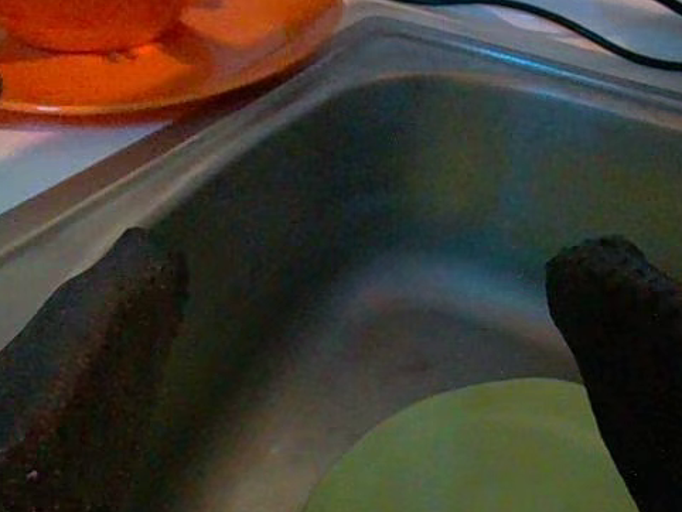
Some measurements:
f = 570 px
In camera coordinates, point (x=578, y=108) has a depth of 33.4 cm.
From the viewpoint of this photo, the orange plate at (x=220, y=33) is 31.6 cm away.
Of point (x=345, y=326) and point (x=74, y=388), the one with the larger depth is point (x=345, y=326).
